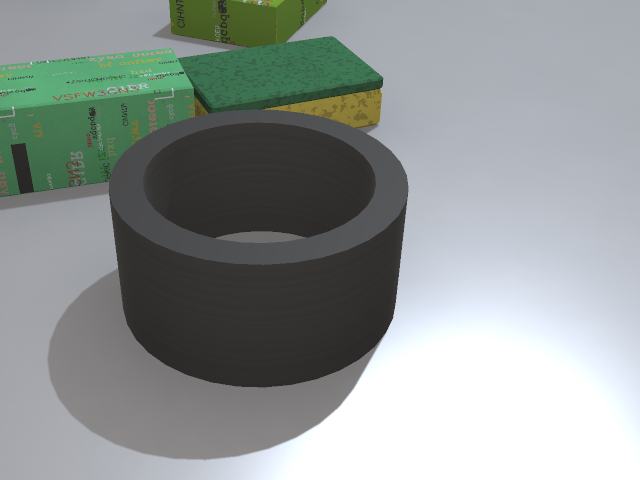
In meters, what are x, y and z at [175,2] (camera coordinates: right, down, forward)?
(-0.083, -0.136, 0.490)

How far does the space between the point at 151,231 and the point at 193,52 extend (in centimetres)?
25.3

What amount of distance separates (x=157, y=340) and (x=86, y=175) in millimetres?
115

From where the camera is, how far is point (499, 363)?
0.282 meters

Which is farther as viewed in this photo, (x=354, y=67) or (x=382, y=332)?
(x=354, y=67)

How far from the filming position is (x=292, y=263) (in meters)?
0.243

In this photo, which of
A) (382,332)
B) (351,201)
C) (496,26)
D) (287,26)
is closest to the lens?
(382,332)

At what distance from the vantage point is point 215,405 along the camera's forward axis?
10.31 inches

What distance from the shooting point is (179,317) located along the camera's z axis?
259 millimetres

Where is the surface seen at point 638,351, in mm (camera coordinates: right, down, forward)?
(108, 38, 289)

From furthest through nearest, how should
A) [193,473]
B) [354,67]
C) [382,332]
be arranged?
[354,67] → [382,332] → [193,473]

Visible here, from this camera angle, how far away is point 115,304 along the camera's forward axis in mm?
299

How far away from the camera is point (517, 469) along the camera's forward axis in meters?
0.246

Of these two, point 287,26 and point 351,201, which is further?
point 287,26

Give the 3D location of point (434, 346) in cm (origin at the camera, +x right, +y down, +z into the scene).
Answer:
(3.8, 3.6, 28.8)

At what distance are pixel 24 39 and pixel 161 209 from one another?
0.240m

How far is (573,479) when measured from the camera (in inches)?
9.59

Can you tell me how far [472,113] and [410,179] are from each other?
7.6 centimetres

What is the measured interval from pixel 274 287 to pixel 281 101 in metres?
0.158

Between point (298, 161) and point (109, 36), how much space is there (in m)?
0.229

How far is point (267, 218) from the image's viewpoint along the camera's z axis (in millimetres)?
336

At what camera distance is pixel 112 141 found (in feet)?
1.166
